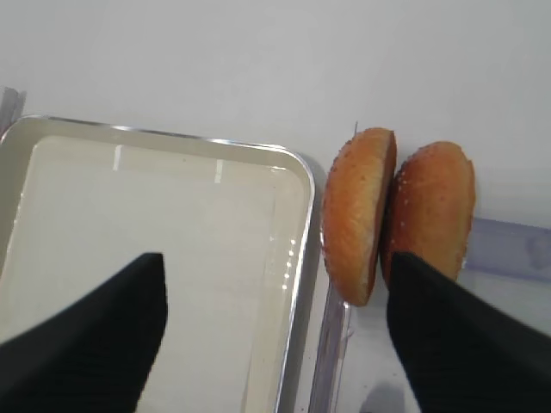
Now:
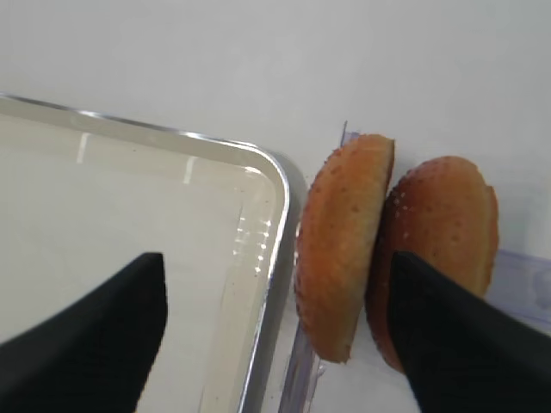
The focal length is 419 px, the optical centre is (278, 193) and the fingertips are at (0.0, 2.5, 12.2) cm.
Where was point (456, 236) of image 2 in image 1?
[443, 197]
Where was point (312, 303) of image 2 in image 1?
[335, 252]
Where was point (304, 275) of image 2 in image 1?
[328, 233]
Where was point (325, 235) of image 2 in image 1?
[342, 200]
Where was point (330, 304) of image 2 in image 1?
[348, 249]
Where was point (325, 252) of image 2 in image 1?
[343, 211]
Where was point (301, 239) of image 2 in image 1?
[324, 207]
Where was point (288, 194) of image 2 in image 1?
[313, 186]
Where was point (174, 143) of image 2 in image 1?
[211, 150]
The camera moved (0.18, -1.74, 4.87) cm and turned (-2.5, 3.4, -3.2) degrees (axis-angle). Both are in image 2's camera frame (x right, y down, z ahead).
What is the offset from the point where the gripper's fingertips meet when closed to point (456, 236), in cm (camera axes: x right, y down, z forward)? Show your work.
Same point in image 1: (443, 197)
Lens distortion: small
Without the rotation = (443, 197) rotated by (2.5, -3.4, 3.2) degrees = (415, 187)
Shift in y = 187 - 236 = -49 px
Pixels from centre = 187 - 193 = -6 px
Depth = (focal length * move down - pixels from centre * move ahead) / shift = (419 * (-1.74) - (-6) * 4.87) / (-49) = (-729.06 - (-29.22)) / (-49) = -699.84 / (-49) = 14.3 cm
Right of the camera = (x - centre x) * depth / focal length = (456 - 278) * 14.3 / 419 = 6.1 cm
Down from the camera = (y - centre y) * depth / focal length = (236 - 193) * 14.3 / 419 = 1.5 cm
Offset = (right, down, depth) - fingertips = (6.1, 1.5, 14.3) - (0.0, 2.5, 12.2) = (6.1, -1.0, 2.1) cm
Between the fingers? no
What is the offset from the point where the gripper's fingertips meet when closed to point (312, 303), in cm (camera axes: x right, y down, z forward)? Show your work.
Same point in image 1: (335, 252)
Lens distortion: small
Without the rotation = (335, 252) rotated by (2.5, -3.4, 3.2) degrees = (307, 236)
Shift in y = 236 - 303 = -67 px
Pixels from centre = 236 - 193 = 43 px
Depth = (focal length * move down - pixels from centre * move ahead) / shift = (419 * (-1.74) - 43 * 4.87) / (-67) = (-729.06 - 209.41) / (-67) = -938.47 / (-67) = 14.0 cm
Right of the camera = (x - centre x) * depth / focal length = (312 - 278) * 14.0 / 419 = 1.1 cm
Down from the camera = (y - centre y) * depth / focal length = (303 - 193) * 14.0 / 419 = 3.7 cm
Offset = (right, down, depth) - fingertips = (1.1, 3.7, 14.0) - (0.0, 2.5, 12.2) = (1.1, 1.2, 1.8) cm
Between the fingers? maybe
